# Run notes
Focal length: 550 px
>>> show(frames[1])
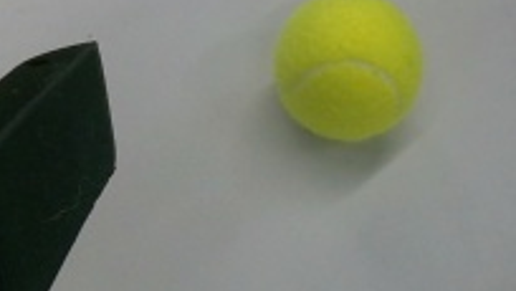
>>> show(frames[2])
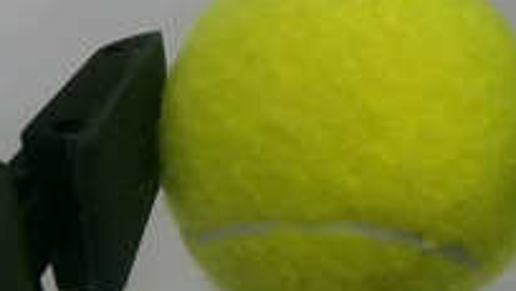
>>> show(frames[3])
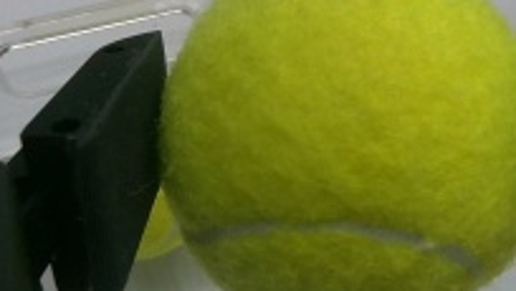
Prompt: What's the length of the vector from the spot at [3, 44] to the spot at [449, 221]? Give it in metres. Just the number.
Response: 0.204

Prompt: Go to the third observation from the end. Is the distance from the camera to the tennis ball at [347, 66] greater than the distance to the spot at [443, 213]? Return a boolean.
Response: false

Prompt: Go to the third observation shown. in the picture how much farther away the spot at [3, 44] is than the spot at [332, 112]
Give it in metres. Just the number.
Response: 0.156

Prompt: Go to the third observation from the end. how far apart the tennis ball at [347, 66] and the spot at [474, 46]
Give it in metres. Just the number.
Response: 0.121

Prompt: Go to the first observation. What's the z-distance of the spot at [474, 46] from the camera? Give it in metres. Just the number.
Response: 0.296

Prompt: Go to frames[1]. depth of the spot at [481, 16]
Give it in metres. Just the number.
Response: 0.307

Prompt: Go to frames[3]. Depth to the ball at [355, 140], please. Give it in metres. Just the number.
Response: 0.070

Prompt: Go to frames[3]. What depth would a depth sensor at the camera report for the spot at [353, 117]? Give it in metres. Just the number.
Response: 0.070

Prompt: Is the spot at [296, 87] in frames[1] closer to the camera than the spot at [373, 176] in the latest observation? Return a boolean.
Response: false

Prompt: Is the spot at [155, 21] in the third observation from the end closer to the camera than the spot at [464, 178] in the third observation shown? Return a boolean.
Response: false

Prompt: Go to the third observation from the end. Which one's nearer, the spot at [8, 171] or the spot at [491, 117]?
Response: spot at [8, 171]

